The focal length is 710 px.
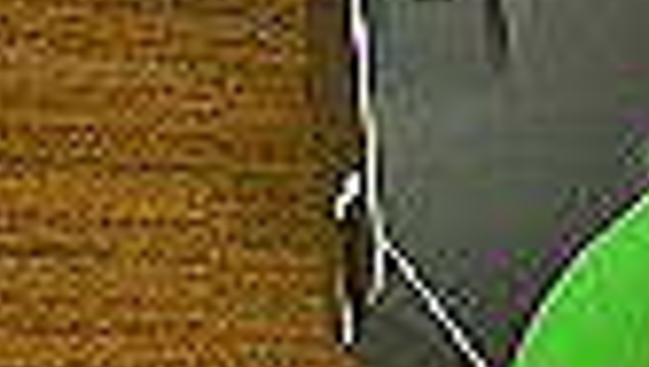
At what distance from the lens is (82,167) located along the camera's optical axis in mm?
761

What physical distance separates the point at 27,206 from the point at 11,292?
8.7 cm

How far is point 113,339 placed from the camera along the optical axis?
28.80 inches

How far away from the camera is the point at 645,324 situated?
10.8cm

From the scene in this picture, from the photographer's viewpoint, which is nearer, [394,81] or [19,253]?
[394,81]

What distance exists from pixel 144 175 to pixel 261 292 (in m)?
0.17

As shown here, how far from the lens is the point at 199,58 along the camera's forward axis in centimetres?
76.7

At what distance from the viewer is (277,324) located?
0.75 meters

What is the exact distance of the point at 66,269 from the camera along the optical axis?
2.413ft

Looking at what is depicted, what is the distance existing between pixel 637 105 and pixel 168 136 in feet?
1.57

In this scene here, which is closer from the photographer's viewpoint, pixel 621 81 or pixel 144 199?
pixel 621 81

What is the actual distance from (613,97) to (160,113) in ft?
1.55

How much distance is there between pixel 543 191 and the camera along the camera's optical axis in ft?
1.50

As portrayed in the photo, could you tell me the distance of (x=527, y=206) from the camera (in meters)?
0.45

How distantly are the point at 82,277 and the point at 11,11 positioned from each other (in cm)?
27.3

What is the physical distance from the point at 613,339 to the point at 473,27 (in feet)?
1.31

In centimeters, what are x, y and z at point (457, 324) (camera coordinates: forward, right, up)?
(42.5, 8.2, -8.7)

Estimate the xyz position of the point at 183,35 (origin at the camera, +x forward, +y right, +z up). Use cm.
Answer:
(76.5, -14.2, 15.1)

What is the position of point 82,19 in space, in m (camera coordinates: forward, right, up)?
(0.757, -0.240, 0.162)

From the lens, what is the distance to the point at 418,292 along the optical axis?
0.43 meters

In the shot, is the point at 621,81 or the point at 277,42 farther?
the point at 277,42
